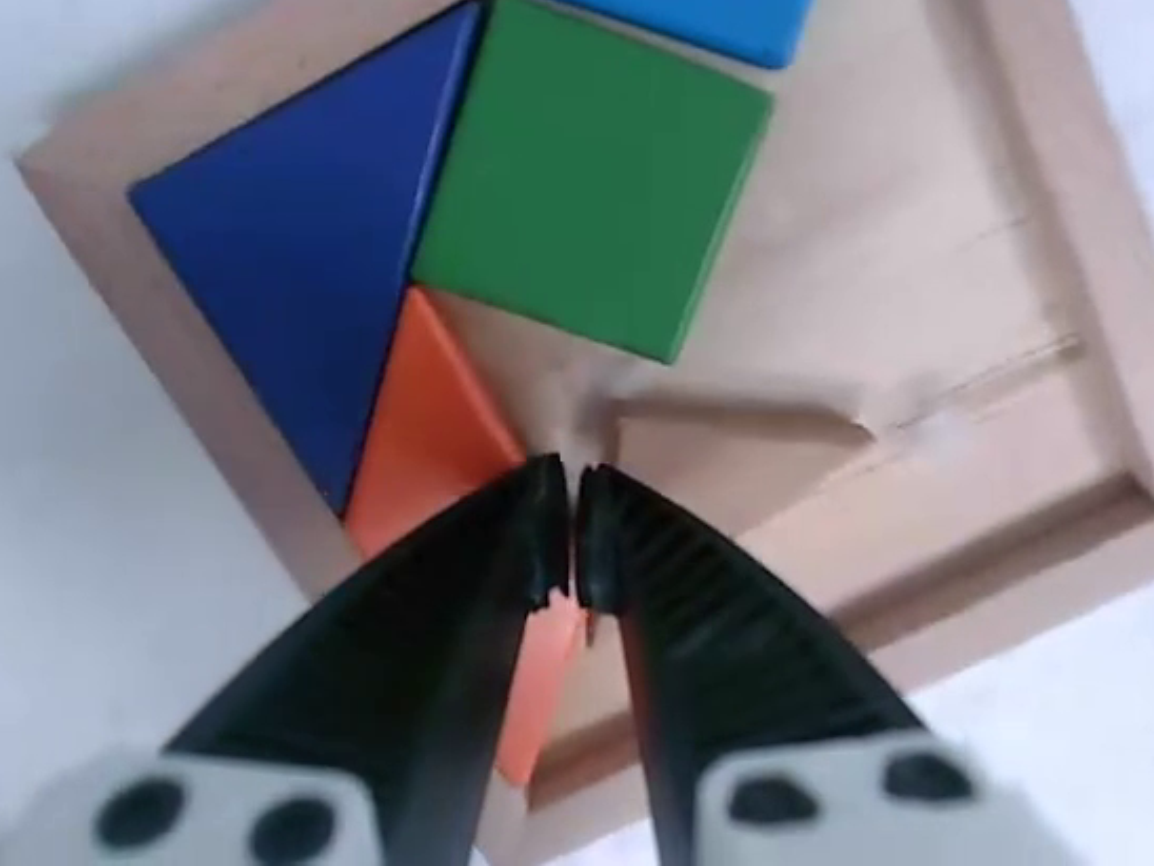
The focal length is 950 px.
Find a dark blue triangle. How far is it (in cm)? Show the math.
Location: (312, 256)
Edges: (147, 181), (412, 257)
Size in the image = sqrt((412 - 147)**2 + (257 - 181)**2) = 276 px
Real size ~ 3.3 cm
Depth = focal length * real size / size in the image = 950 * 3.3 / 276 = 11.4 cm
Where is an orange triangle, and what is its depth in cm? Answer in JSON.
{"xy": [436, 456], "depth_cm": 12.4}
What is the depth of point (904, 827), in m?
0.070
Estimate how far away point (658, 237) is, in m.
0.117
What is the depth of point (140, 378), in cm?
12.7
